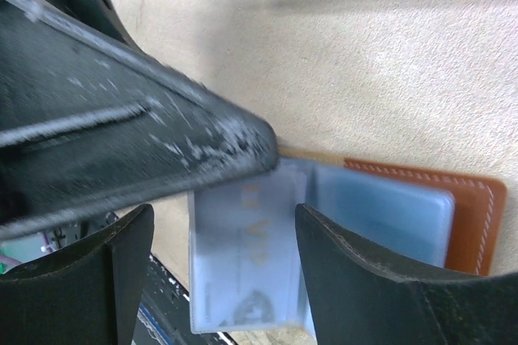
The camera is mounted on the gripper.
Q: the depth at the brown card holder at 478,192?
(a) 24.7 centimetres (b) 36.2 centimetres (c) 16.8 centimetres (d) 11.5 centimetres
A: d
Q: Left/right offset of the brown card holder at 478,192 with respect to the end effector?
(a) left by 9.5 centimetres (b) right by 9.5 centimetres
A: b
